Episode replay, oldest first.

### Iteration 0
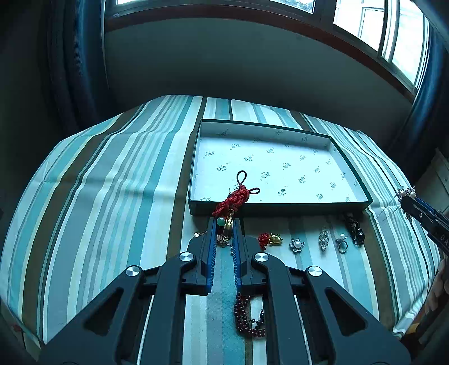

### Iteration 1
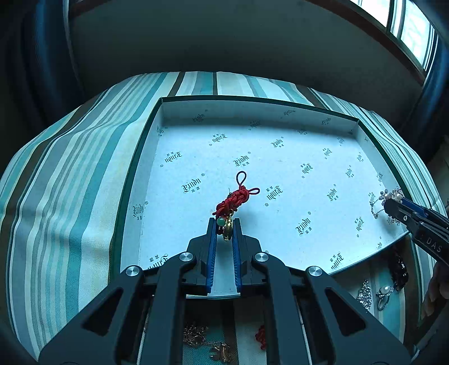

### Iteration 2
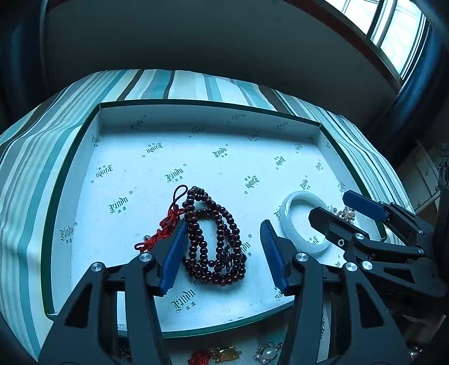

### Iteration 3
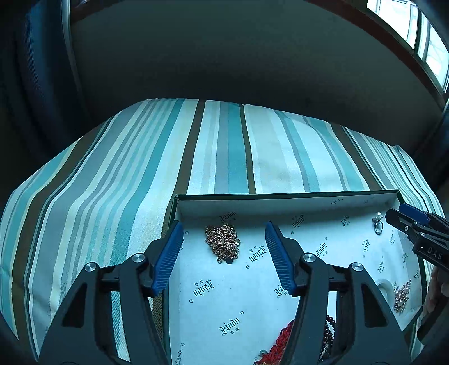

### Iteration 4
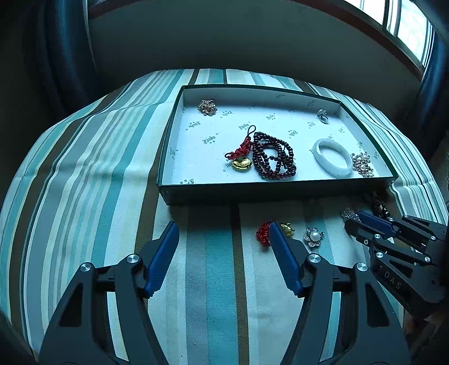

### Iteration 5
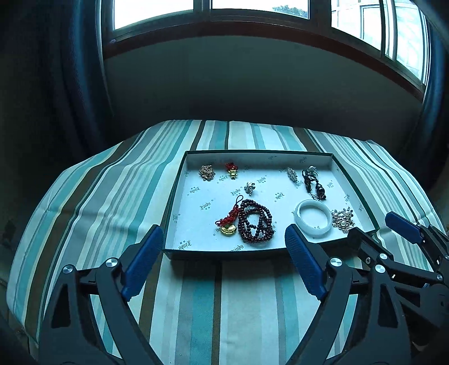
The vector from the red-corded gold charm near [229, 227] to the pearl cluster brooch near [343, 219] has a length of 19.6 centimetres.
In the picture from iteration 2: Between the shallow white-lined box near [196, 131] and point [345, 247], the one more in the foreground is point [345, 247].
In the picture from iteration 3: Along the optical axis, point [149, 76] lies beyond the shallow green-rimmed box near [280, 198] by 32.3 centimetres.
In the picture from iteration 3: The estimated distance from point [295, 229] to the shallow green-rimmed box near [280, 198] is 4.5 centimetres.
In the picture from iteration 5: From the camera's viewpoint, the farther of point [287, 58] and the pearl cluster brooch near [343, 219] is point [287, 58].
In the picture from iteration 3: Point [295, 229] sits 16.9 centimetres from the camera.
